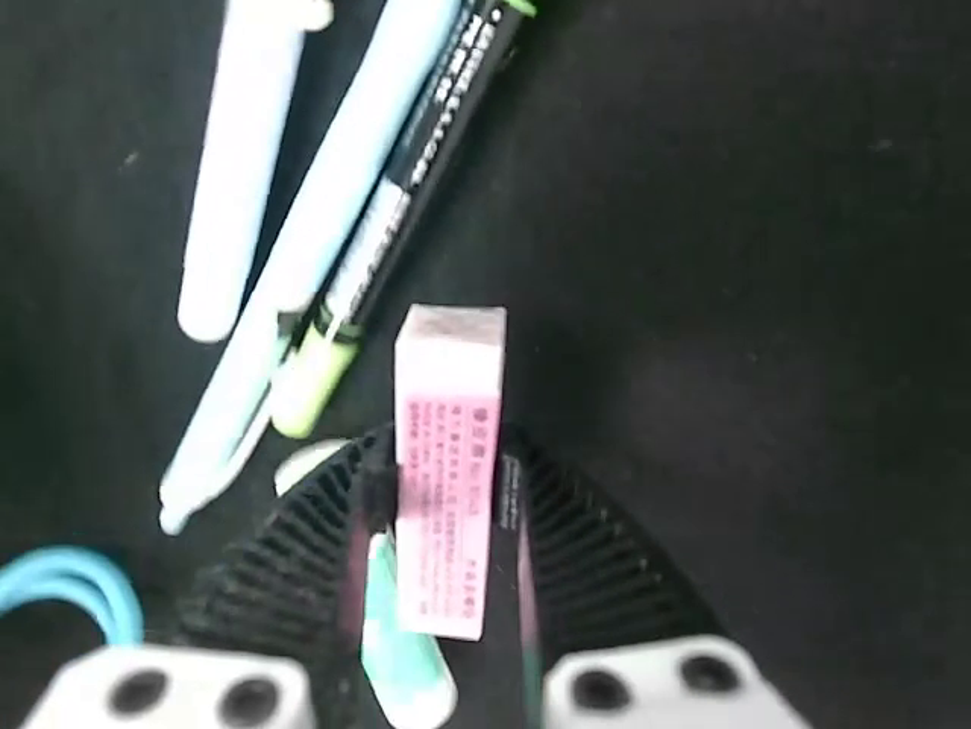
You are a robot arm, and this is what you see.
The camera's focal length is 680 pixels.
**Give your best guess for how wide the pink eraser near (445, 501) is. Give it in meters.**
It's about 0.017 meters across.

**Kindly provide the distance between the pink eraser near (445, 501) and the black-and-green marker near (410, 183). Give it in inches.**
2.4 inches or so.

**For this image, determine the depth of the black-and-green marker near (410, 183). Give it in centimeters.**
Close to 12.9 centimeters.

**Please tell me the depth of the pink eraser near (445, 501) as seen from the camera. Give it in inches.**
That's 5.1 inches.

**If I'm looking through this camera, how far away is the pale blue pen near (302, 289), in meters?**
0.139 meters or so.

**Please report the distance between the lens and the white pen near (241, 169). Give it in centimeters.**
The white pen near (241, 169) sits about 12.8 centimeters away.

